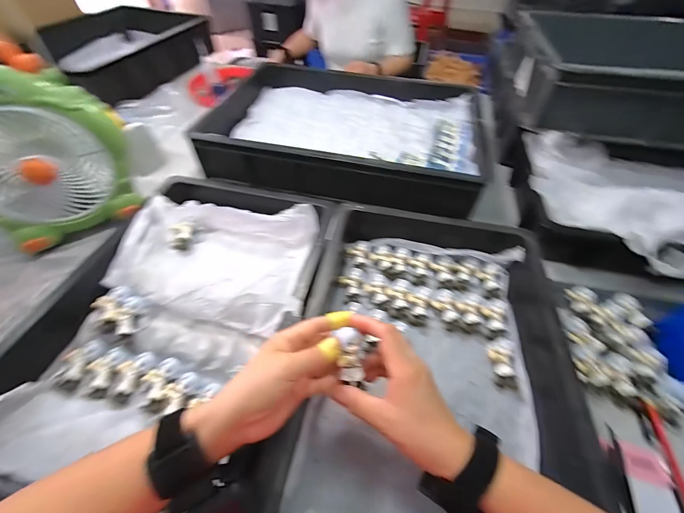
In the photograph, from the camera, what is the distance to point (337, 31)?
111.7cm

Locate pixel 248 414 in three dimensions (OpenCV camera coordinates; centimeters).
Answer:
(-7.4, 12.5, 22.8)

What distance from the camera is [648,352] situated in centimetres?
40.6

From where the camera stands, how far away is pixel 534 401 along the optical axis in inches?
14.25

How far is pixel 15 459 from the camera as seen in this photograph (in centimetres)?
30.0

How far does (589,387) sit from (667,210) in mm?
331

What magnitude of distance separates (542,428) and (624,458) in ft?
0.337

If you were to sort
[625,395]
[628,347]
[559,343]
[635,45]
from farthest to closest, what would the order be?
1. [635,45]
2. [628,347]
3. [625,395]
4. [559,343]

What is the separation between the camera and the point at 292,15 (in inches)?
87.47

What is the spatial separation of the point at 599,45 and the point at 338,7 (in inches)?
32.13

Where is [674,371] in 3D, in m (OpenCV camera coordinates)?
(0.466, 0.162, 0.403)

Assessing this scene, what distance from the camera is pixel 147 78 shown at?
949 millimetres

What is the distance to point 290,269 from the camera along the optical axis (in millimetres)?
402

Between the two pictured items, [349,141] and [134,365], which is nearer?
[134,365]

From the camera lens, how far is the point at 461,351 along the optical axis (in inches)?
16.66

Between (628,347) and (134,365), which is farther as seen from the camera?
(628,347)

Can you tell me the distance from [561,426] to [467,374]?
11.2 centimetres

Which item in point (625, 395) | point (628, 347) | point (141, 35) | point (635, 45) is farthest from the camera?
point (141, 35)

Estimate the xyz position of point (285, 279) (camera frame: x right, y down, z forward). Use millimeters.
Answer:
(-77, 31, 395)

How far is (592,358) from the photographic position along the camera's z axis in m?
0.404

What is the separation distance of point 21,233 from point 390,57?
1.207 meters

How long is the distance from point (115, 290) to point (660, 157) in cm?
111.5
